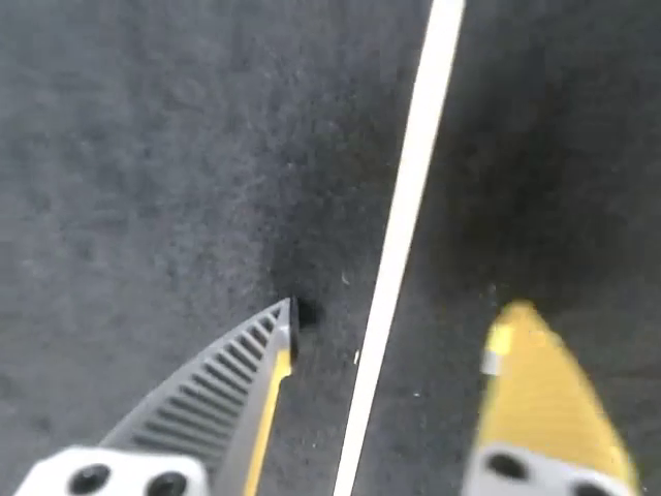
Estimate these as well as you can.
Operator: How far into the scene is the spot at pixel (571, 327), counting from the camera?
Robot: In this image, the depth of the spot at pixel (571, 327) is roughly 12.2 cm.
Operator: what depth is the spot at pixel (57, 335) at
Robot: The distance from the camera to the spot at pixel (57, 335) is 12.2 cm.
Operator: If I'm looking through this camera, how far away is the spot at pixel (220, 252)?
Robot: The distance from the camera to the spot at pixel (220, 252) is 10.9 cm.
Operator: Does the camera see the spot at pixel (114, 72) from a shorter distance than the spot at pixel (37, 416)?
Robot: yes
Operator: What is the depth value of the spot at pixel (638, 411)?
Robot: The spot at pixel (638, 411) has a depth from the camera of 14.1 cm.
